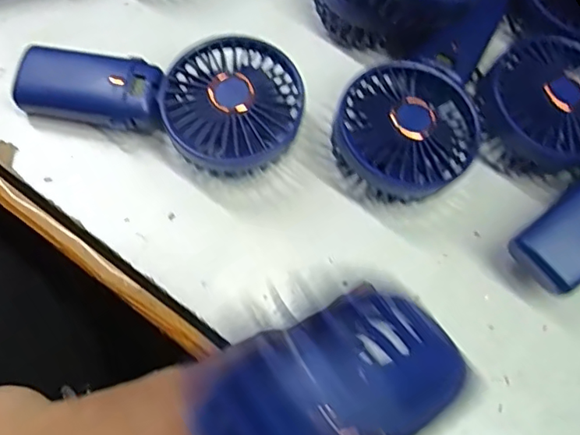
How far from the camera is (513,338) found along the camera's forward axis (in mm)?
346

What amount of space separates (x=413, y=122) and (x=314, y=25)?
0.122m

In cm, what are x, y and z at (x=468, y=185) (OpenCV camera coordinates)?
(11.9, -2.2, 37.6)

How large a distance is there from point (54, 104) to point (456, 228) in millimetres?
271

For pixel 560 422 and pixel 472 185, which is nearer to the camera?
pixel 560 422

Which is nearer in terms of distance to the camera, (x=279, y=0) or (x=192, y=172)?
(x=192, y=172)

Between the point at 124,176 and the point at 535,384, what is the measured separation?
11.23 inches

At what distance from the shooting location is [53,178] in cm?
33.9

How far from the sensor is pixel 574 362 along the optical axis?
349 millimetres

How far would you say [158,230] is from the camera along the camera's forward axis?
13.39 inches

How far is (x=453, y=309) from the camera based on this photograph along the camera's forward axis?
1.136 feet

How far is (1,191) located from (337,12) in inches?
10.27

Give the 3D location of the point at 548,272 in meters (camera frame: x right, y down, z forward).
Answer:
(0.148, 0.032, 0.328)

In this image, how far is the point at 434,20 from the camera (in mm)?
343

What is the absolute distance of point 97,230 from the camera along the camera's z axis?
0.334 m

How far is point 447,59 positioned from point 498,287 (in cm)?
15.1

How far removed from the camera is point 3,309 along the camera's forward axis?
1.747ft

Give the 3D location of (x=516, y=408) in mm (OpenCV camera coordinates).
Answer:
(134, 113, 336)

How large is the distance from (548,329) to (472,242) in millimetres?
68

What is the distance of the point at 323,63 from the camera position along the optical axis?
1.297 feet

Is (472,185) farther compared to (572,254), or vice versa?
(472,185)
